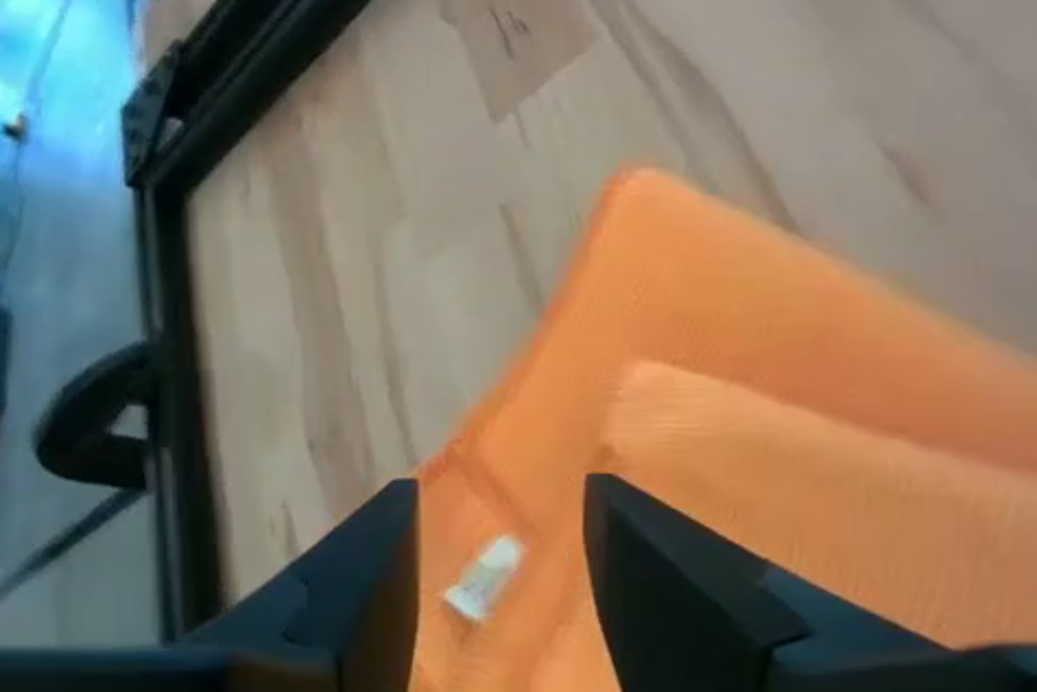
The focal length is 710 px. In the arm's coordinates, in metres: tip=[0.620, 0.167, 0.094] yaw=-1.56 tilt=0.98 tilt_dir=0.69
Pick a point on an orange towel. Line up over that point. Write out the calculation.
Orange towel: at (791, 348)
Going straight down, the gripper lands at: (721, 556)
Error right in the image ≈ 0.026 m
Error up in the image ≈ 0.044 m
Image right, in the arm's axes = (cos(yaw), sin(yaw)) = (cos(-1.56), sin(-1.56)) = (0.011, -1.000)
Image up, in the arm's axes = (-sin(yaw), cos(yaw)) = (1.000, 0.011)
Move = error right · image right + error up · image up = 0.026 · (0.011, -1.000) + 0.044 · (1.000, 0.011) = (0.044, -0.026) m
Target = tip + move = (0.620, 0.167) + (0.044, -0.026) = (0.664, 0.141) m
Distance to move = √(0.044² + (-0.026)²) = 0.051 m
Already lined up (within 0.02 m)? 0.051 ≥ 0.02, so no
